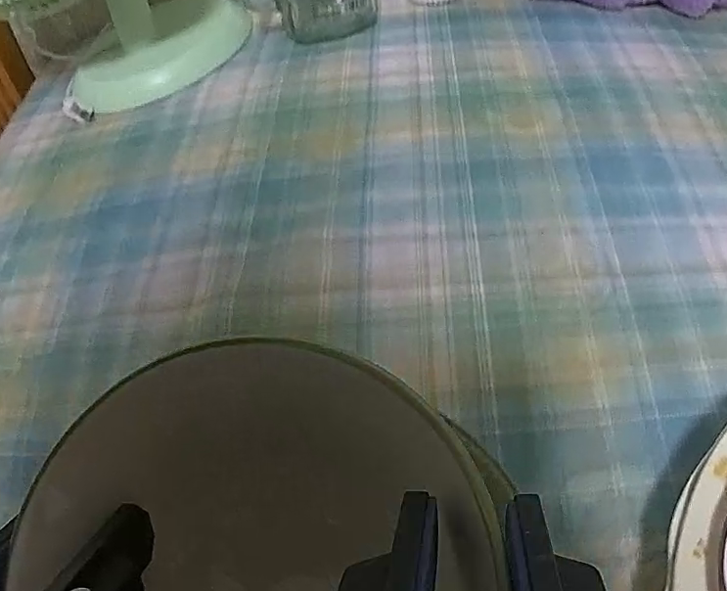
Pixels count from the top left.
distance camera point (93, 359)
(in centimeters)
30.9cm
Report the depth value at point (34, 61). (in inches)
23.5in
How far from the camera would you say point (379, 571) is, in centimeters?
9.0cm
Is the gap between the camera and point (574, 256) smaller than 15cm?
no
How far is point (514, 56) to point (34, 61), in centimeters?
54.2cm
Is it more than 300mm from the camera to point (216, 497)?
no
